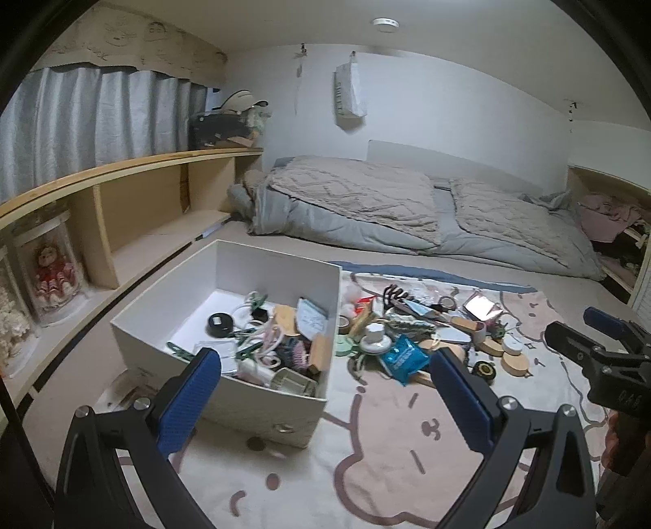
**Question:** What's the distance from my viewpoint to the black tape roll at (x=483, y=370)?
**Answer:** Estimated at 35.2cm.

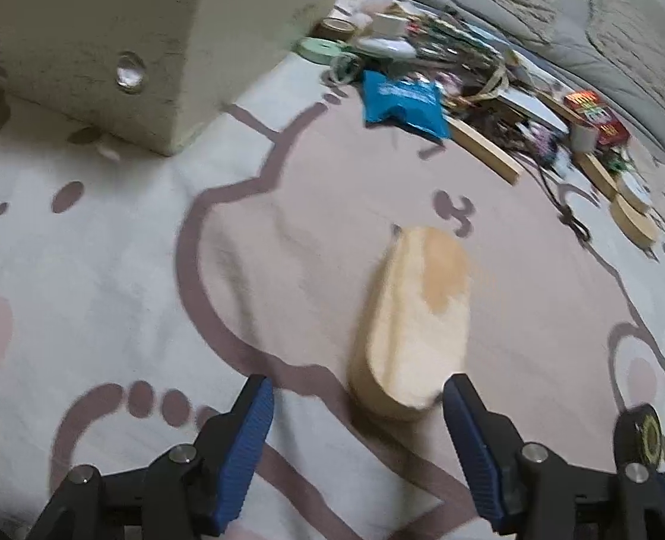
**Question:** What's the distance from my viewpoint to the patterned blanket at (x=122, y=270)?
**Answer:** Estimated at 13.6cm.

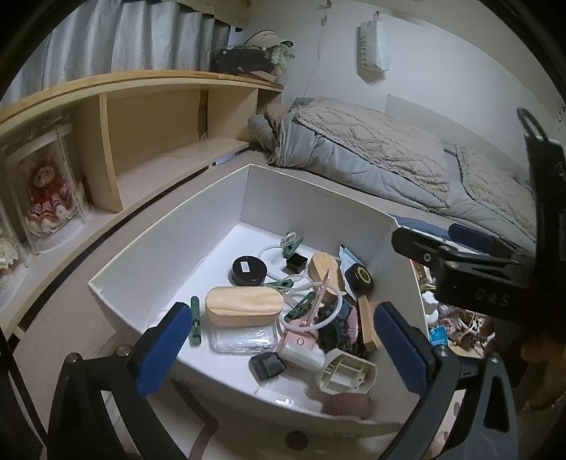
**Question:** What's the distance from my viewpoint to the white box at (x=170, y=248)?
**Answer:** Estimated at 21.1cm.

